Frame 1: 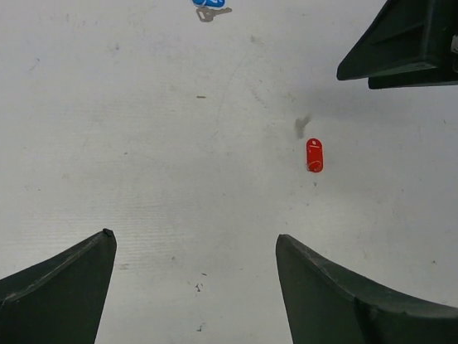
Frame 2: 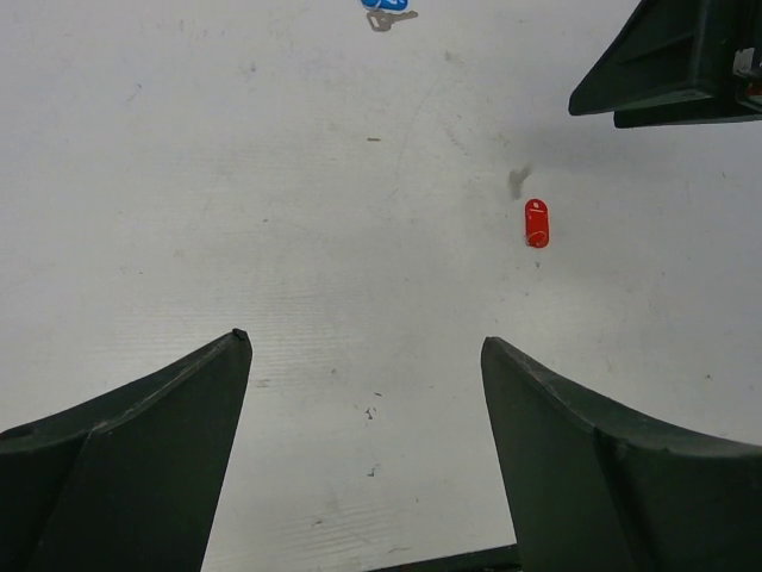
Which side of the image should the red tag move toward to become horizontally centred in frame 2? left
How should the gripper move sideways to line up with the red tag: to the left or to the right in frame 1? right
